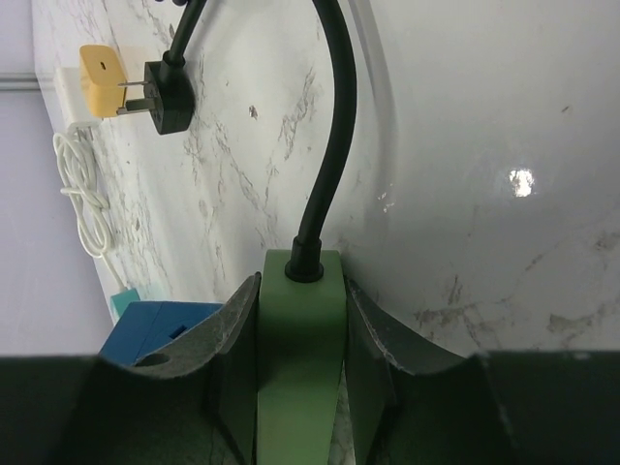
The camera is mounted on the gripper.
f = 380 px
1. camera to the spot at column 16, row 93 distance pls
787 mm
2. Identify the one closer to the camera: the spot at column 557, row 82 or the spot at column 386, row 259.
The spot at column 557, row 82
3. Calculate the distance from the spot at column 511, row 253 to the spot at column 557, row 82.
42 mm
